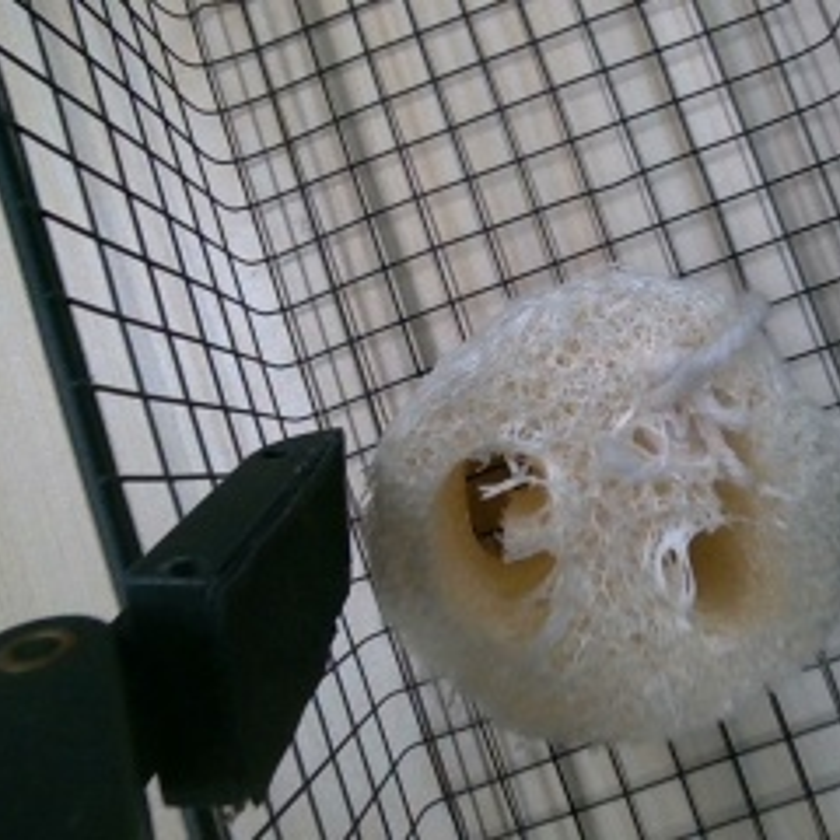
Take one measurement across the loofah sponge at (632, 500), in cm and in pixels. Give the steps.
Actual size ≈ 5.9 cm
Endpoints: (406, 642), (797, 397)
Size in the image = √((797 - 406)² + (642 - 397)²) = 461 px
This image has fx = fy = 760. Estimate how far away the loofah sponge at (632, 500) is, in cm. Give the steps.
Depth = focal length · actual size / size in the image = 760 · 5.9 / 461 = 9.7 cm
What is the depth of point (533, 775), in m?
0.171
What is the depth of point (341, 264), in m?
0.181
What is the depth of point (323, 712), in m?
0.174
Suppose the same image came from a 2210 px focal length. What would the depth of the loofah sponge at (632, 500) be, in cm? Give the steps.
Depth = focal length · actual size / size in the image = 2210 · 5.9 / 461 = 28.3 cm
